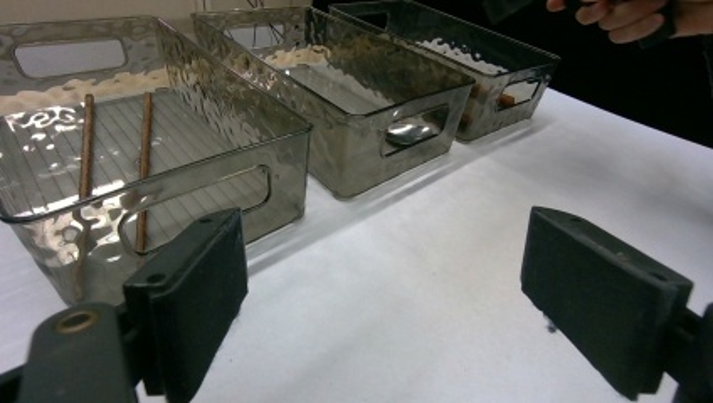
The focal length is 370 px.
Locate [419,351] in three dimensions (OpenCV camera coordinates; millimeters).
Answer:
(35, 84, 204)

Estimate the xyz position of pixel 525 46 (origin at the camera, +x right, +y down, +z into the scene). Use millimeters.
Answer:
(208, -191, 445)

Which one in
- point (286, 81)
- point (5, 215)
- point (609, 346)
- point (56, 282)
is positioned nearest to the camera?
point (609, 346)

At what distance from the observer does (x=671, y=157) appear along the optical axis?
43.9 cm

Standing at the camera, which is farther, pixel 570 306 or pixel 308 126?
pixel 308 126

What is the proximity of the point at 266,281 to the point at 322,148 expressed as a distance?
11.2 centimetres

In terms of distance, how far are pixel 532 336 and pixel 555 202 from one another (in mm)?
158

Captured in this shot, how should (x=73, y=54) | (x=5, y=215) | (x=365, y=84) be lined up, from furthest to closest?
(x=365, y=84)
(x=73, y=54)
(x=5, y=215)

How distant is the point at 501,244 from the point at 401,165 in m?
0.105

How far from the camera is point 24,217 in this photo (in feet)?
0.481

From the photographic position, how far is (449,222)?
0.292 metres

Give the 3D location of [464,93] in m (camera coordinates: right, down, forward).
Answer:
(0.097, -0.097, 0.324)

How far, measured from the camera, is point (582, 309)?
7.8 centimetres

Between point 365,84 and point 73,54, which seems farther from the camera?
point 365,84

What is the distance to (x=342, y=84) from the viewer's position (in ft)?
1.544

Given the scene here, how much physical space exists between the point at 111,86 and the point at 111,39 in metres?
0.046

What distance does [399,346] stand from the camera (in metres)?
0.205

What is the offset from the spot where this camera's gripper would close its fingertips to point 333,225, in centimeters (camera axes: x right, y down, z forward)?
(-2.6, 1.0, 15.9)

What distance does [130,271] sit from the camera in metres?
0.189

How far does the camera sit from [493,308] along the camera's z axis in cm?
23.3

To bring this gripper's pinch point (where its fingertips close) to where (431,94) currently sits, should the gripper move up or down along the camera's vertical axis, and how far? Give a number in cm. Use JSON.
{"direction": "up", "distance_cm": 9.3}

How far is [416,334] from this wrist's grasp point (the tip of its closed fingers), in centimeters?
12.3

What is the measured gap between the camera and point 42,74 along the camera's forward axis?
1.072 feet

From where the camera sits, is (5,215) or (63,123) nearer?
(5,215)

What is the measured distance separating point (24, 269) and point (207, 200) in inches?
4.34

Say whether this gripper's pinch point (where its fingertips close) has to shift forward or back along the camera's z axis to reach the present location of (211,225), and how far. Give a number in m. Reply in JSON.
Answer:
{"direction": "back", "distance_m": 0.027}
